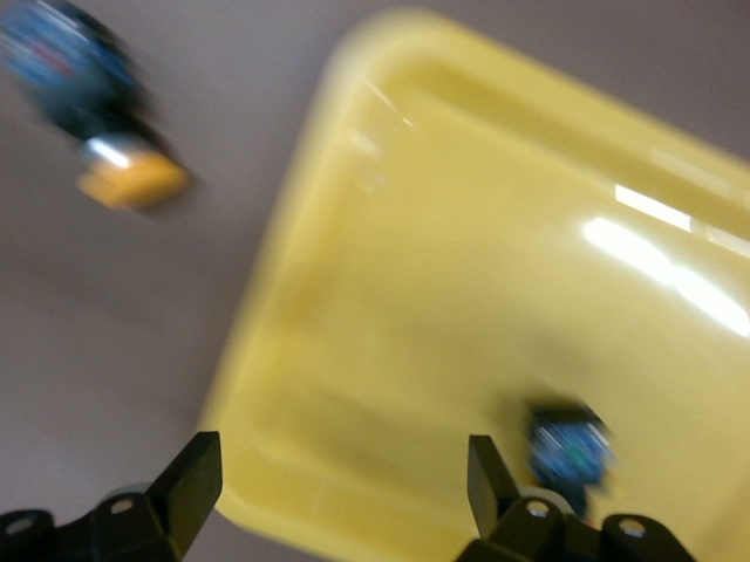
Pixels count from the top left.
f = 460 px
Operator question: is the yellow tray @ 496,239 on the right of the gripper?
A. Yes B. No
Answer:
A
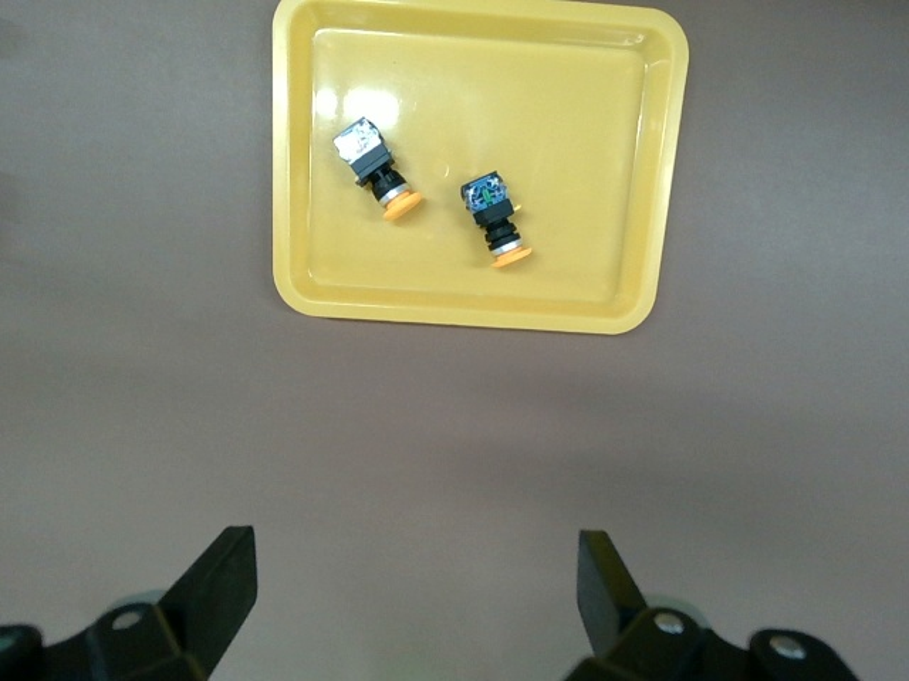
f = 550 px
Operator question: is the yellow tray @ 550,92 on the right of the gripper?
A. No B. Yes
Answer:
B
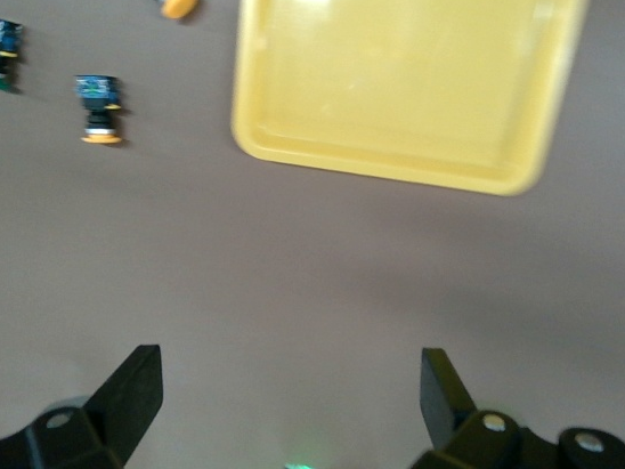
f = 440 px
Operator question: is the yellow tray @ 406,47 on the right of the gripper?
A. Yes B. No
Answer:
A
